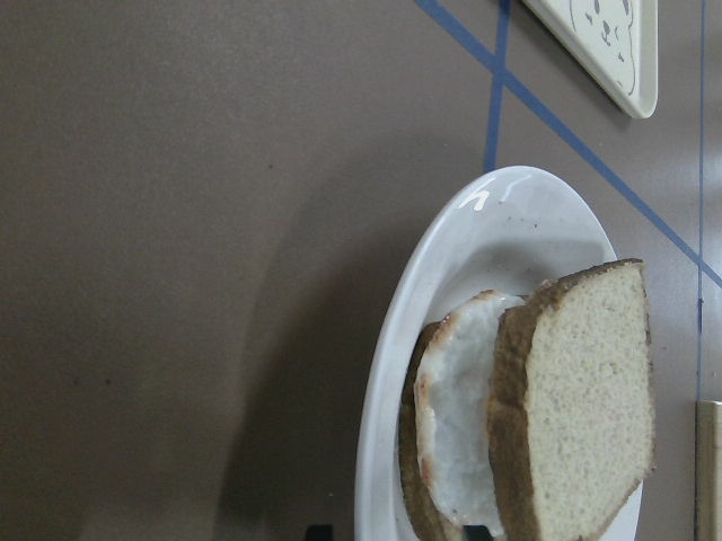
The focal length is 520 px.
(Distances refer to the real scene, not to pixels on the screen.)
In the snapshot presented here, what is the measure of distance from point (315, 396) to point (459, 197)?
0.09 metres

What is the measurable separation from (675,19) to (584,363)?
1.512 feet

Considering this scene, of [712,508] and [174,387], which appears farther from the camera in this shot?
[712,508]

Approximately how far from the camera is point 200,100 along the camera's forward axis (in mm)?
155

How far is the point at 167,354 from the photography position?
0.477ft

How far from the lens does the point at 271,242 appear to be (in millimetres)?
170

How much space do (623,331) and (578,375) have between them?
0.05 metres

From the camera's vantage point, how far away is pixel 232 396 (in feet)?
0.52

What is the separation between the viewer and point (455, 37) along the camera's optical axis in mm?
245

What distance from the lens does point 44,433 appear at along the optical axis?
0.406 feet

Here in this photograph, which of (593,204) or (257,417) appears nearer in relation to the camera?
(257,417)

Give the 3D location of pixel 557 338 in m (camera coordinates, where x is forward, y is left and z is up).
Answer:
(0.185, -0.070, -0.023)

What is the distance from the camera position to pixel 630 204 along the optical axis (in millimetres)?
398

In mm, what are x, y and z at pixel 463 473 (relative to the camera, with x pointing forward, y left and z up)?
(167, -33, -64)

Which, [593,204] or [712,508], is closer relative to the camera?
[593,204]

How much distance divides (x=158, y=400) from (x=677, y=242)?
1.596 feet

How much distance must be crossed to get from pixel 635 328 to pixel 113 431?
0.726ft

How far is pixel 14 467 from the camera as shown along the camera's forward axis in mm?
119

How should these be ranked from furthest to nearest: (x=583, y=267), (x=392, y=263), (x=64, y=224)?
(x=583, y=267) → (x=392, y=263) → (x=64, y=224)

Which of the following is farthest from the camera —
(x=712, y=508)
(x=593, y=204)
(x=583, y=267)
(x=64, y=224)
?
(x=712, y=508)

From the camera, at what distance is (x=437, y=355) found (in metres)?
0.17

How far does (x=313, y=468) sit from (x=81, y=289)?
0.10 meters

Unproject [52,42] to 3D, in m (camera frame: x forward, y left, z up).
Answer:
(0.128, 0.076, 0.057)
